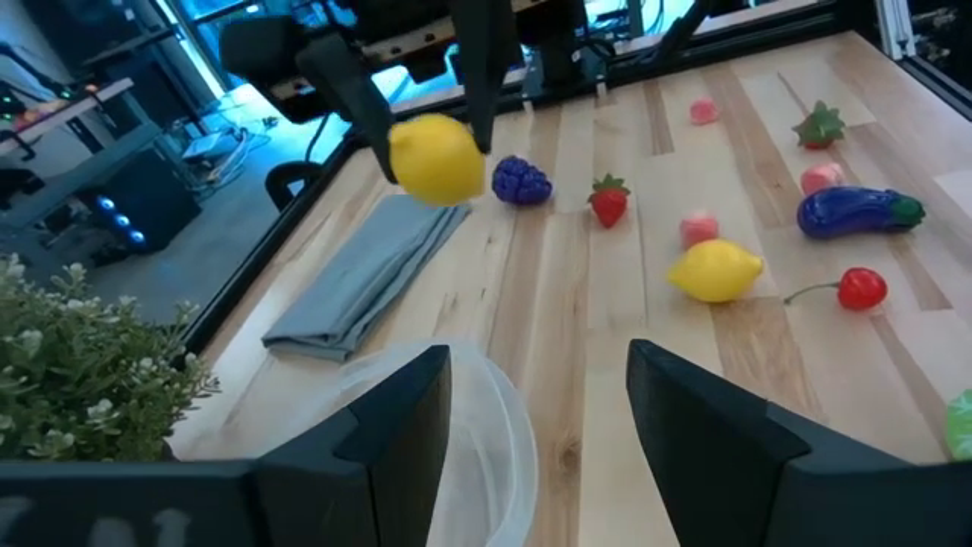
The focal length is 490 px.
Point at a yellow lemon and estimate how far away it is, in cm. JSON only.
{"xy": [436, 158], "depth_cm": 22.8}
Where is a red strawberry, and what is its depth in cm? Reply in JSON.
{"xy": [609, 198], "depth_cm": 44.9}
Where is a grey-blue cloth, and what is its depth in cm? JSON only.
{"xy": [322, 328], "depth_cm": 43.3}
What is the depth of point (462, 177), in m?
0.235
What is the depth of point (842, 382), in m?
0.284
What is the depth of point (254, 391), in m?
0.438
